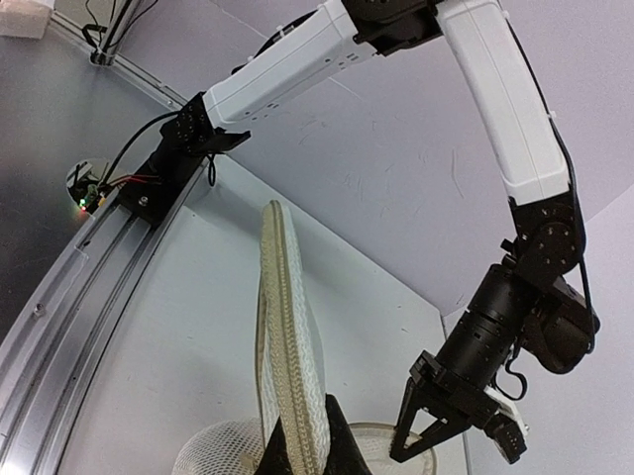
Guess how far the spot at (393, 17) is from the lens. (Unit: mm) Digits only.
232

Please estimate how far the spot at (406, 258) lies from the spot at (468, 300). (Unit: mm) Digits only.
266

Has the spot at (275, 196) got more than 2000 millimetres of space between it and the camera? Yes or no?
No.

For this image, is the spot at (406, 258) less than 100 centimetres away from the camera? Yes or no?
Yes.

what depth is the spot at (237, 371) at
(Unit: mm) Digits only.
379

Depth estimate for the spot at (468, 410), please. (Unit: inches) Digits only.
9.2

